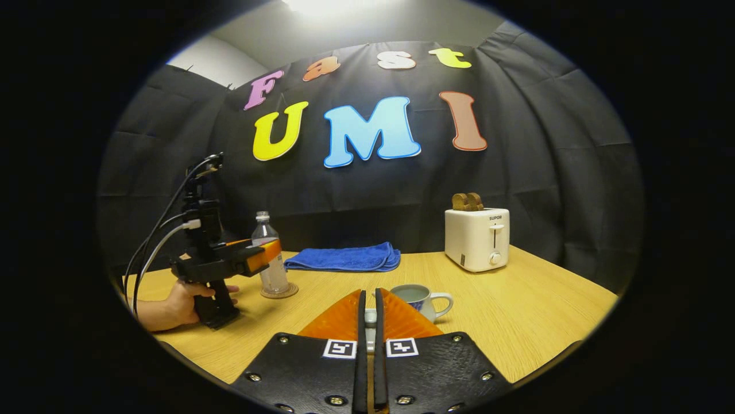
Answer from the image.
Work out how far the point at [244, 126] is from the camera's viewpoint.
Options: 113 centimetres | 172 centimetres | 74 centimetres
74 centimetres

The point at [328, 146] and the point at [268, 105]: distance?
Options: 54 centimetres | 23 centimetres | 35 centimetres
54 centimetres

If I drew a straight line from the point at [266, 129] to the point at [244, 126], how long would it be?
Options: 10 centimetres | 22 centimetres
22 centimetres

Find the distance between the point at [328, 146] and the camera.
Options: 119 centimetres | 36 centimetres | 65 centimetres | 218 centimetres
65 centimetres

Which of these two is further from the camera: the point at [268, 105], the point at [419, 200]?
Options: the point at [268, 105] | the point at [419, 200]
the point at [268, 105]

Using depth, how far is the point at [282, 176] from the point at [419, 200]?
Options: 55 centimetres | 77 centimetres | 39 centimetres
55 centimetres

